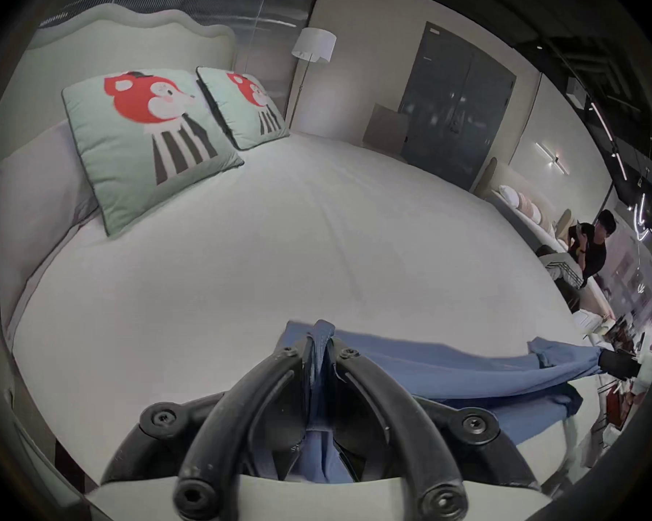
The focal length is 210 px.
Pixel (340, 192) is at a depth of 517 millimeters.
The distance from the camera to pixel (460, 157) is 2256 millimeters.
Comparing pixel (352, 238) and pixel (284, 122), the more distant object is pixel (284, 122).
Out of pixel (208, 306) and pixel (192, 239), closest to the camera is pixel (208, 306).
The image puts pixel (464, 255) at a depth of 450 millimeters.
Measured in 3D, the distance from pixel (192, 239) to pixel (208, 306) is 131 millimeters.
